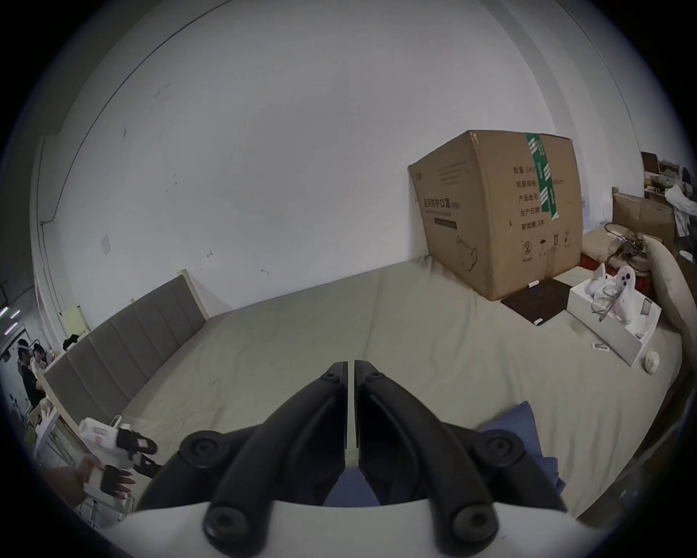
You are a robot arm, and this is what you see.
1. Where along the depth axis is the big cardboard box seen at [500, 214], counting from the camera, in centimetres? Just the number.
44.7
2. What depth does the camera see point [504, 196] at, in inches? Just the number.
16.8
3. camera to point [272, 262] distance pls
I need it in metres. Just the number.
1.122
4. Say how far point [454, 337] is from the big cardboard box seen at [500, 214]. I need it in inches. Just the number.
14.0
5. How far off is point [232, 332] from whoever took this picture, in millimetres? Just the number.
878
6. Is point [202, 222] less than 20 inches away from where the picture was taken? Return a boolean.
false
